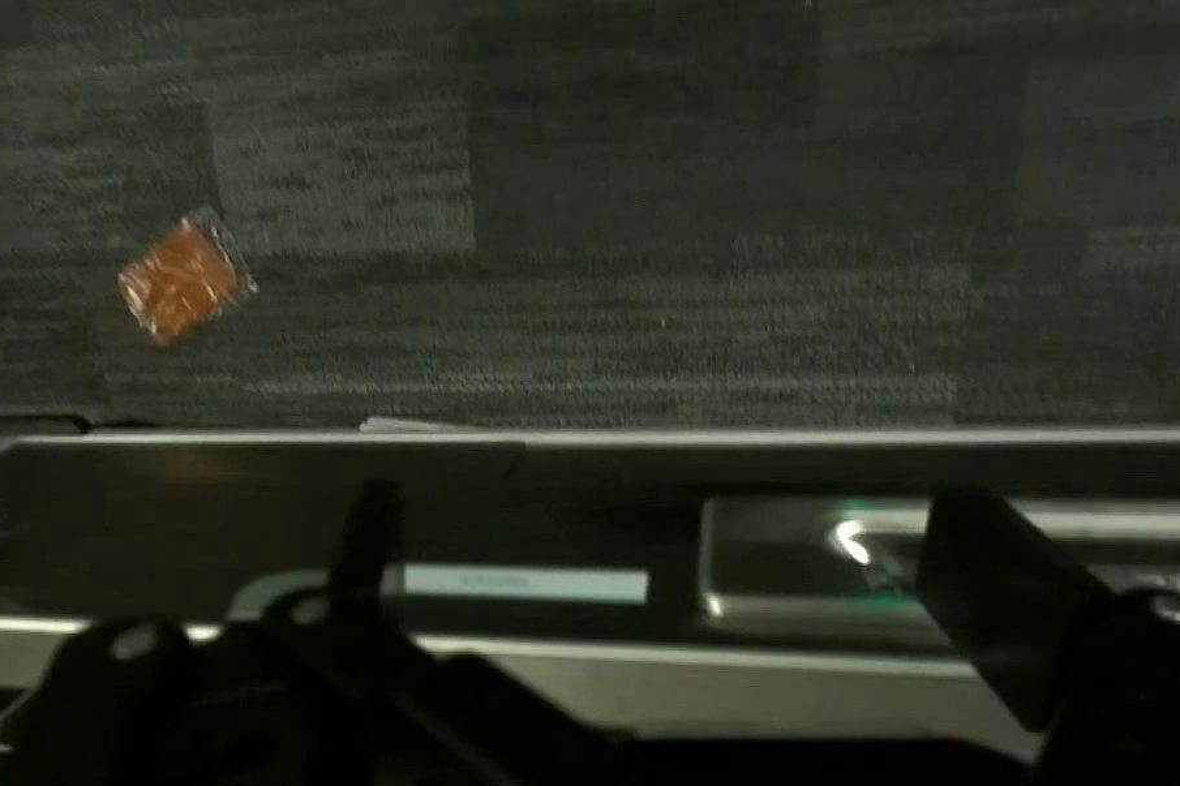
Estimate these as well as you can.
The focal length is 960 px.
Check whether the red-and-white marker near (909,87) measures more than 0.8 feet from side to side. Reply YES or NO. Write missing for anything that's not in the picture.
missing
